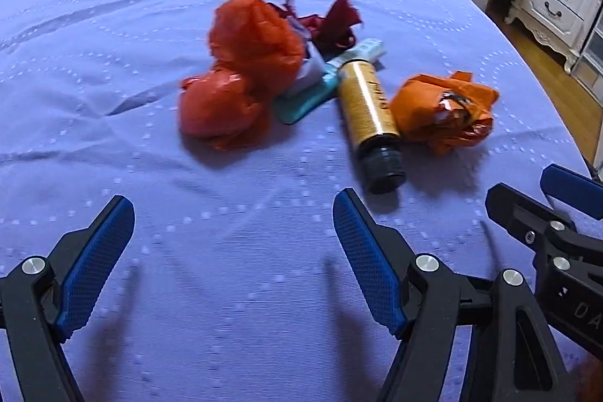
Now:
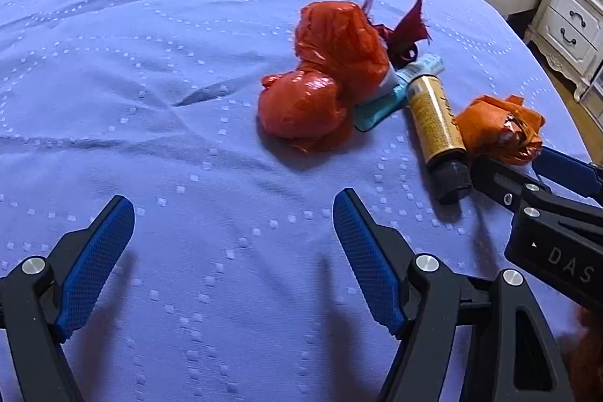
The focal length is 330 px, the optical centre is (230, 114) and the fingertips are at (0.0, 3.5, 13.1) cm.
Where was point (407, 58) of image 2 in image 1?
[343, 45]
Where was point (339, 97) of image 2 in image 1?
[250, 92]
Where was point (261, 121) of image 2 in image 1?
[180, 123]
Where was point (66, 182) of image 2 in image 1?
[14, 191]
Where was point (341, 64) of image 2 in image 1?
[248, 59]
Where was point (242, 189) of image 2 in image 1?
[159, 189]
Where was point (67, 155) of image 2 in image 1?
[15, 167]
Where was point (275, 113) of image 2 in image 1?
[187, 114]
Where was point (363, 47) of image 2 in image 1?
[266, 40]
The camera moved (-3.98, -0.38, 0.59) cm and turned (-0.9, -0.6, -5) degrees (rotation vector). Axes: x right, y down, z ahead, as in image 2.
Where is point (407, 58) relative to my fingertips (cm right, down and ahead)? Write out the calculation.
Same point in image 1: (343, 45)
Lens distortion: too large to triangulate
Depth ~ 20.2 cm
Right of the camera ~ 12.2 cm
Down from the camera ~ -3.9 cm
From the fingertips = (right, down, depth) - fingertips = (12.2, -3.9, 20.2) - (0.0, 3.5, 13.1) = (12.2, -7.4, 7.1) cm
If I closed now, would that point be between the fingertips? no
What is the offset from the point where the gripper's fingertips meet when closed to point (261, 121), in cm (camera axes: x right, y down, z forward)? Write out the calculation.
Same point in image 1: (180, 123)
Lens distortion: small
Corrected for the turn = (180, 123) rotated by (0.9, 0.6, 5) degrees = (183, 114)
Disparity in x = 183 - 261 = -78 px
Pixels from centre = 183 - 230 = -47 px
Depth = (focal length * move right - pixels from centre * move ahead) / disparity = (330 * (-3.98) - (-47) * 0.59) / (-78) = (-1313.4 - (-27.73)) / (-78) = -1285.67 / (-78) = 16.5 cm
Right of the camera = (x - centre x) * depth / focal length = (261 - 230) * 16.5 / 330 = 1.6 cm
Down from the camera = (y - centre y) * depth / focal length = (121 - 114) * 16.5 / 330 = 0.3 cm
From the fingertips = (right, down, depth) - fingertips = (1.6, 0.3, 16.5) - (0.0, 3.5, 13.1) = (1.6, -3.2, 3.4) cm
If I closed now, would that point be between the fingertips? no
